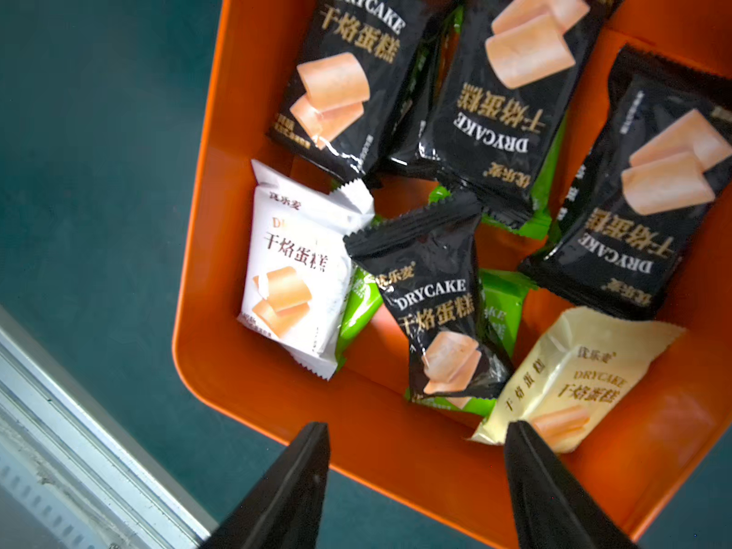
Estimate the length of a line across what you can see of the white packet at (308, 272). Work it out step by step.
True span ≈ 4.7 cm
Opposite edges: (248, 261), (350, 280)
Apparent span = √((350 − 248)² + (280 − 261)²) = 104 px
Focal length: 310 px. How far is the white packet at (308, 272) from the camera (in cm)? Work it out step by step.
Depth = focal length × true span ÷ apparent span = 310 × 4.7 ÷ 104 = 14.0 cm
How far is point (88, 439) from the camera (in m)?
0.232
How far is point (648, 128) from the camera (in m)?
0.107
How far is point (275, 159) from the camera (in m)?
0.137
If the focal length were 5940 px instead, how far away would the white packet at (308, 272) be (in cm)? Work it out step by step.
Depth = focal length × true span ÷ apparent span = 5940 × 4.7 ÷ 104 = 268.4 cm
